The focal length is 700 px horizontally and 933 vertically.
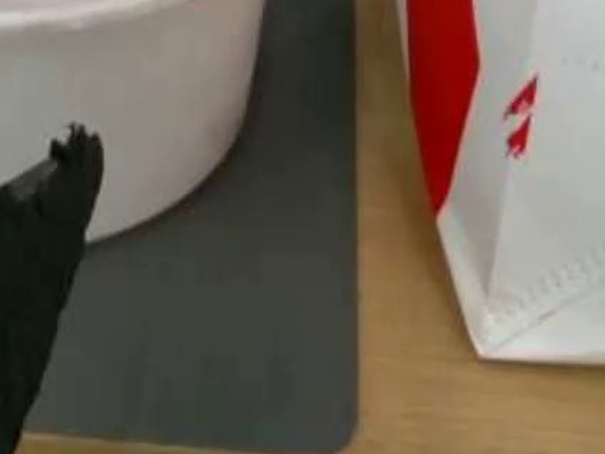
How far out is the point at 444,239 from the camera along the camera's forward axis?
27.8cm

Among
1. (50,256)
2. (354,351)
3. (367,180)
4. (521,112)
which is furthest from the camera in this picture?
(367,180)

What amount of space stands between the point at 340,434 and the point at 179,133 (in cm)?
11.2

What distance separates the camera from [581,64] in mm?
213

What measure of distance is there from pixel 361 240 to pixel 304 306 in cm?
4.1

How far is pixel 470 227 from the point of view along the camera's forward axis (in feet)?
0.859

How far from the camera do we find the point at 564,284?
247mm

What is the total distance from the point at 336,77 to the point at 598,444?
208 millimetres

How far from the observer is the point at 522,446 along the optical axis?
24.7 centimetres

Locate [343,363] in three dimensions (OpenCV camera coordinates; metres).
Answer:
(0.015, 0.038, 0.266)

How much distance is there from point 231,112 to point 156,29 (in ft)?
0.247

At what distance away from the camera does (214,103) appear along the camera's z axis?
29.9cm

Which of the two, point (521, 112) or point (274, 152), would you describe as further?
point (274, 152)

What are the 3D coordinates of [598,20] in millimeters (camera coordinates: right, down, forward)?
(91, -48, 207)

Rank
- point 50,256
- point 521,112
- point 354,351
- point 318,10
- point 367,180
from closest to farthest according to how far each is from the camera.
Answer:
point 50,256, point 521,112, point 354,351, point 367,180, point 318,10

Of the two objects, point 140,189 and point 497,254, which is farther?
point 140,189

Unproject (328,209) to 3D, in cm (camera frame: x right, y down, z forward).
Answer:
(1.2, -0.7, 32.1)

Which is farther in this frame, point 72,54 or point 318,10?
point 318,10

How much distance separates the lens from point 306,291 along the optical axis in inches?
11.38

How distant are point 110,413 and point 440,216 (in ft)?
0.449

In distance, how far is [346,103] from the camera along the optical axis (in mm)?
375

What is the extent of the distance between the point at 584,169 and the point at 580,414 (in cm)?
7.2

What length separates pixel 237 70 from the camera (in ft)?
1.002
